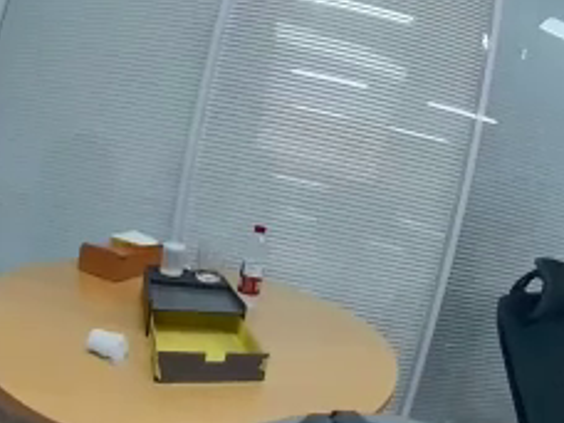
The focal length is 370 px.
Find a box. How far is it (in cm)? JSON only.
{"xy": [204, 342], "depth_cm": 71.4}
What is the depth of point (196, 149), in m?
1.41
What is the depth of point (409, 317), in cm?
147.4
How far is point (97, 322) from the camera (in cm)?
67.8
